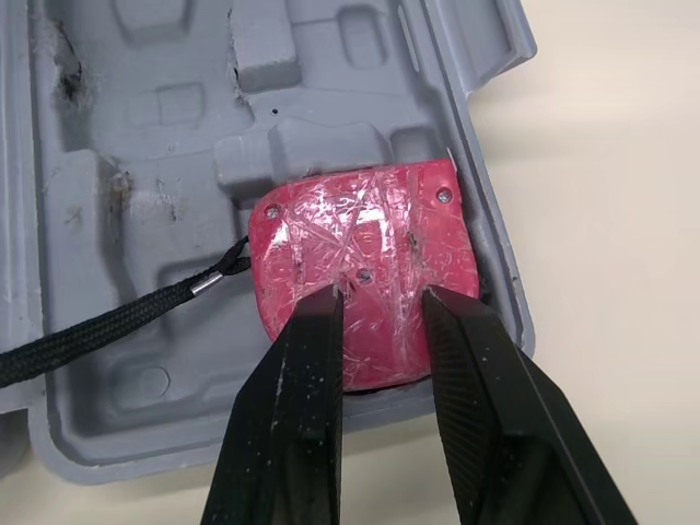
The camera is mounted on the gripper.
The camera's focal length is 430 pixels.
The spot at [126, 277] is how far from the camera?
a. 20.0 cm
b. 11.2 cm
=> b.
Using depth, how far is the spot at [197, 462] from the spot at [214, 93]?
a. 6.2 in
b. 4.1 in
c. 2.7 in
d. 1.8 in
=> b.
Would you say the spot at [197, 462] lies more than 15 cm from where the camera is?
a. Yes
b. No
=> b.
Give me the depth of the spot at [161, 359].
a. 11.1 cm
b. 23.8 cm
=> a.
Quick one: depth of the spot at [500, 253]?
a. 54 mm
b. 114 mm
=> b.
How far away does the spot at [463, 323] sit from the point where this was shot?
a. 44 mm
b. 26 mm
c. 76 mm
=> c.
